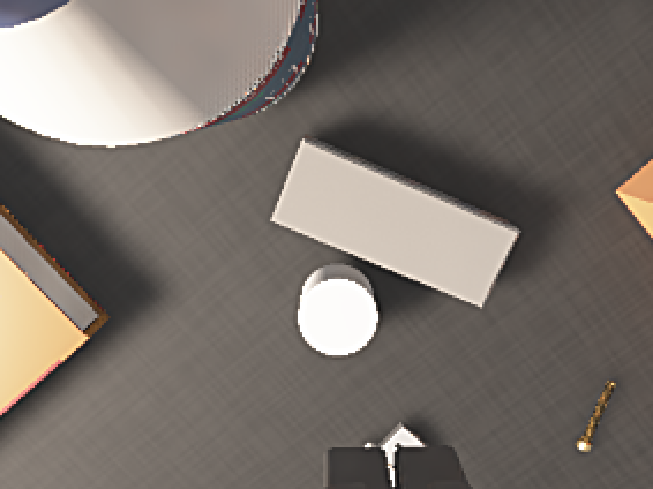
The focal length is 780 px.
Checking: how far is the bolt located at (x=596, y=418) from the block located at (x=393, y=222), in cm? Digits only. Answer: 9.2
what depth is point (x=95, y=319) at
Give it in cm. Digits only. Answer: 23.2
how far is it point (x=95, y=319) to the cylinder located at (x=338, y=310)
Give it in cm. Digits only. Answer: 7.5
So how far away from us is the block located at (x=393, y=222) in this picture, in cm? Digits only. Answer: 20.8
